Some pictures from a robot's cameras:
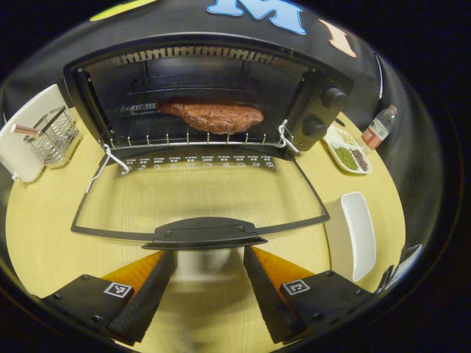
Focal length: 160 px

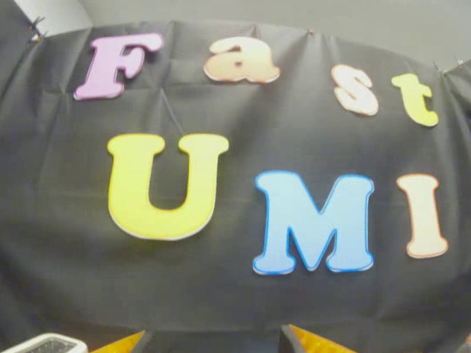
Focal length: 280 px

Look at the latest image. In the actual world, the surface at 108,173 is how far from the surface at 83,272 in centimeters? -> Approximately 31.9 cm
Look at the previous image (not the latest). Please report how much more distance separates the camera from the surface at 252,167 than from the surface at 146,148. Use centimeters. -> Approximately 3.9 cm
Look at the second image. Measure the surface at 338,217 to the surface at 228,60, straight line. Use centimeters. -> Approximately 67.4 cm
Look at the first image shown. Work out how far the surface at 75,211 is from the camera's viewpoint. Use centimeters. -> Approximately 13.4 cm
